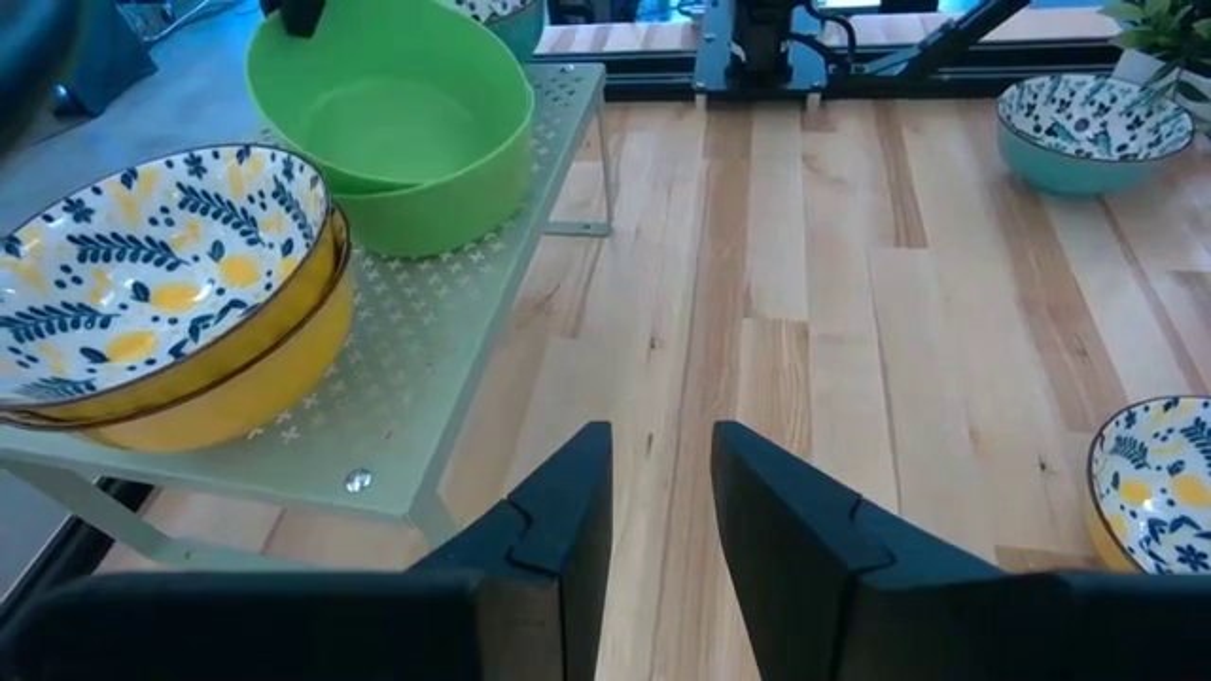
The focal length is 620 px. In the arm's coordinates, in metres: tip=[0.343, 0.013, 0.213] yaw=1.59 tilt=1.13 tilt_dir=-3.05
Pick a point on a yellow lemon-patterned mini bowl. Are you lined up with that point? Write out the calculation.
Yellow lemon-patterned mini bowl: at (1149, 451)
Spot straight below the gripper: below the picture
Gap right in the picture: about 0.227 m
Gap up in the picture: about 0.109 m
Picture right, in the arm's axes = (cos(yaw), sin(yaw)) = (cos(1.59), sin(1.59)) = (-0.019, 1.000)
Picture up, in the arm's axes = (-sin(yaw), cos(yaw)) = (-1.000, -0.019)
Move = gap right * picture right + gap up * picture up = 0.227 * (-0.019, 1.000) + 0.109 * (-1.000, -0.019) = (-0.113, 0.225) m
Goal = tip + move = (0.343, 0.013) + (-0.113, 0.225) = (0.230, 0.238) m
Distance to move = sqrt((-0.113)^2 + 0.225^2) = 0.252 m
Lined up (within 0.02 m)? 0.252 >= 0.02, so no
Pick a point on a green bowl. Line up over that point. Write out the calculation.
Green bowl: at (398, 97)
Spot straight below the gripper: below the picture
Gap right in the picture: about -0.122 m
Gap up in the picture: about 0.239 m
Picture right, in the arm's axes = (cos(yaw), sin(yaw)) = (cos(1.59), sin(1.59)) = (-0.019, 1.000)
Picture up, in the arm's axes = (-sin(yaw), cos(yaw)) = (-1.000, -0.019)
Move = gap right * picture right + gap up * picture up = -0.122 * (-0.019, 1.000) + 0.239 * (-1.000, -0.019) = (-0.237, -0.127) m
Goal = tip + move = (0.343, 0.013) + (-0.237, -0.127) = (0.106, -0.114) m
Distance to move = sqrt((-0.237)^2 + (-0.127)^2) = 0.269 m
Lined up before the move (within 0.02 m)? 0.269 >= 0.02, so no
